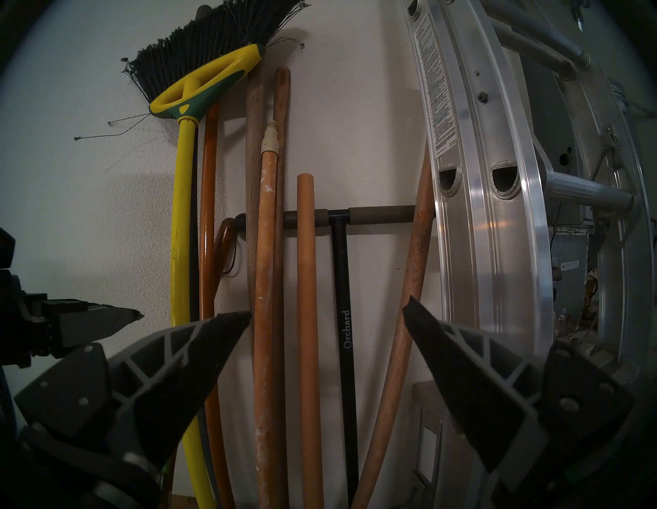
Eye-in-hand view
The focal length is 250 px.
| farther target (the ladder labels at [431, 89], the black T-shaped tool handle at [345, 330]) | The black T-shaped tool handle. |
| camera-to-spot at [96, 260] distance | 44.2 centimeters. |
| the spot at [311, 227] depth (from camera) | 43.5 centimeters. |
| the black T-shaped tool handle at [345, 330] to the ladder labels at [431, 89] straight line | 44.7 centimeters. |
| the spot at [168, 194] depth value | 46.2 centimeters. |
| the spot at [299, 146] observed depth | 49.7 centimeters. |
| camera depth of the spot at [91, 202] | 43.4 centimeters. |
| camera range to the spot at [276, 275] | 39.3 centimeters. |
